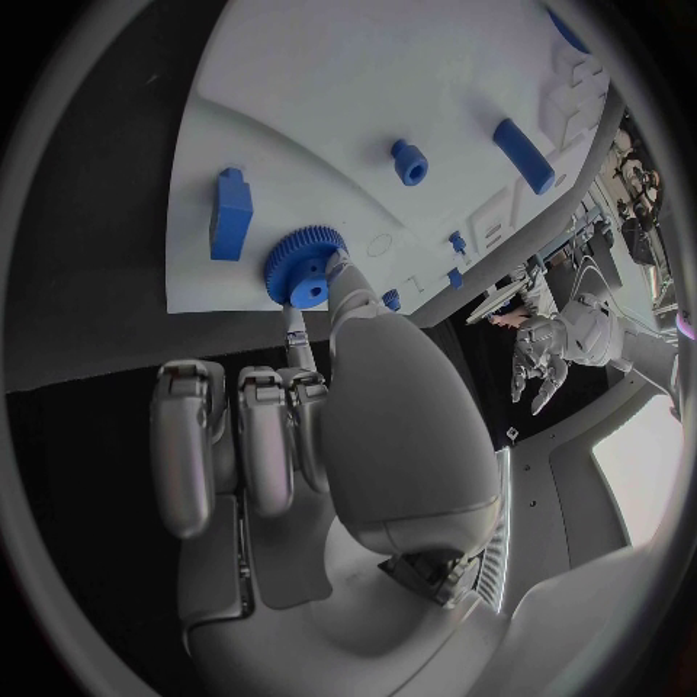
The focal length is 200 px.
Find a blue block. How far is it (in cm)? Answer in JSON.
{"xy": [233, 209], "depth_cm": 5.3}
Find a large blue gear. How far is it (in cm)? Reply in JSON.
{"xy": [294, 272], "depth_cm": 11.1}
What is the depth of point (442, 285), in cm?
30.9
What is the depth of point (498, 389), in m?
2.221
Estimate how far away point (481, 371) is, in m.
2.378
